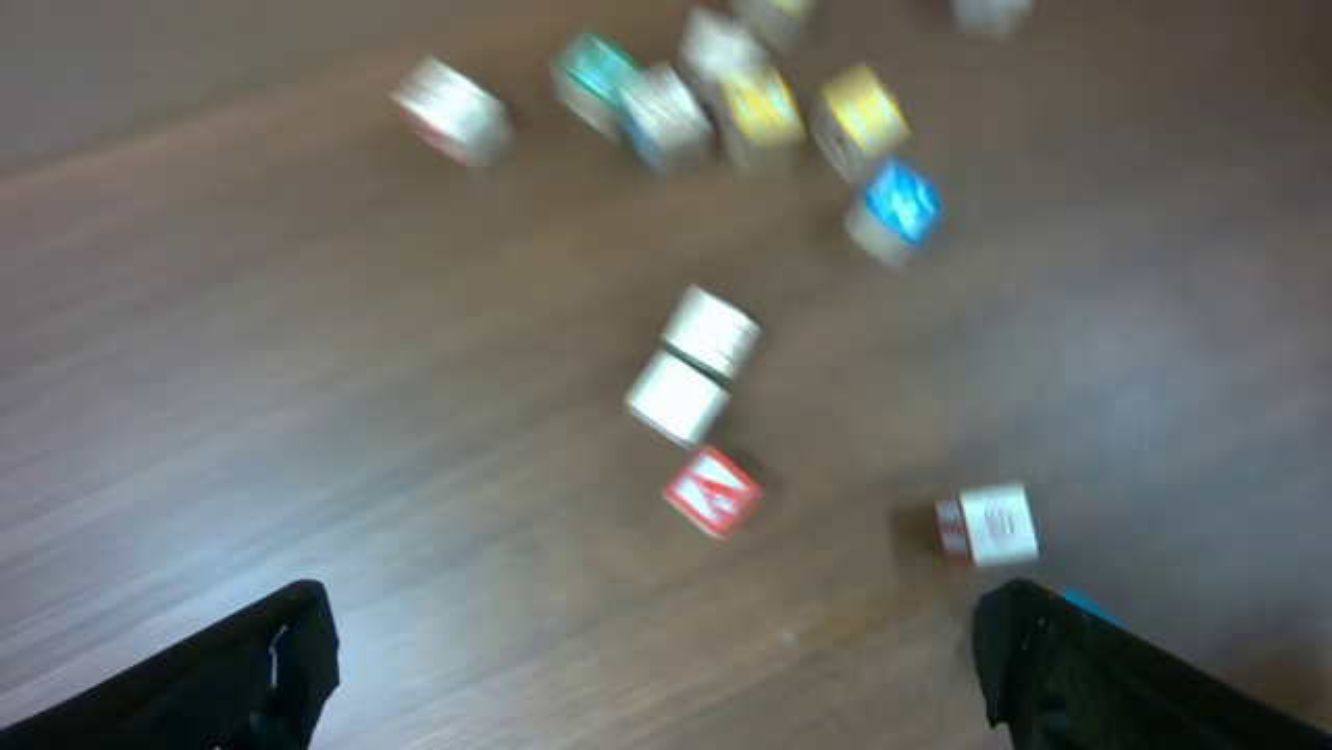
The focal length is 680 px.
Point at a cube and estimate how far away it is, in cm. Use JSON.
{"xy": [858, 123], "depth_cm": 33.5}
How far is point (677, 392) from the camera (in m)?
0.304
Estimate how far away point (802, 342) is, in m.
0.341
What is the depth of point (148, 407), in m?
0.327
